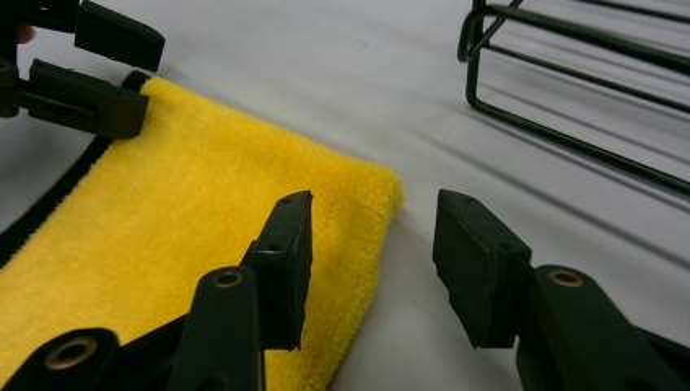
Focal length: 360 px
<question>please estimate depth for the point at column 378, row 365
a. 66 millimetres
b. 333 millimetres
c. 113 millimetres
d. 194 millimetres</question>
<answer>c</answer>
<question>Between the point at column 314, row 316 and the point at column 653, row 137, how much farther out is the latter?
a. 14 millimetres
b. 28 millimetres</question>
<answer>b</answer>
<question>In this picture, how far from the camera is the point at column 627, row 282?
a. 68 millimetres
b. 110 millimetres
c. 42 millimetres
d. 178 millimetres</question>
<answer>b</answer>
<question>Give me the depth of the point at column 672, row 248.
a. 112 millimetres
b. 204 millimetres
c. 61 millimetres</question>
<answer>a</answer>
<question>the camera and the point at column 318, row 132 more than 100 millimetres apart?
a. No
b. Yes</question>
<answer>b</answer>
<question>Depth of the point at column 394, row 333 from the viewer?
a. 546 millimetres
b. 253 millimetres
c. 117 millimetres</question>
<answer>c</answer>
<question>Using depth, how far is the point at column 314, row 316 from the point at column 394, row 333?
a. 31 millimetres
b. 18 millimetres
c. 53 millimetres</question>
<answer>a</answer>
<question>Estimate the distance that separates the point at column 627, row 282 and the point at column 378, row 365.
a. 45 millimetres
b. 82 millimetres</question>
<answer>b</answer>
